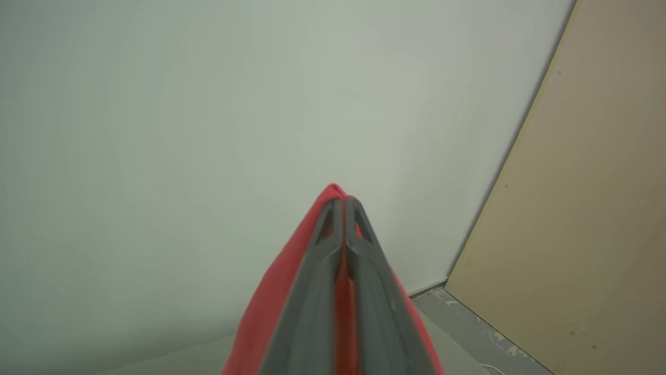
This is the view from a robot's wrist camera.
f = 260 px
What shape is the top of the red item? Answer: A rounded point
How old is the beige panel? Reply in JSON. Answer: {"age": null, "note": "can't tell from the photo"}
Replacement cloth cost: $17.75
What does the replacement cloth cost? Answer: $17.75
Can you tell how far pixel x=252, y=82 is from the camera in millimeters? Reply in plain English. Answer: 475 mm from the camera.
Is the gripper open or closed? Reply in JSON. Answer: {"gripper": "closed"}
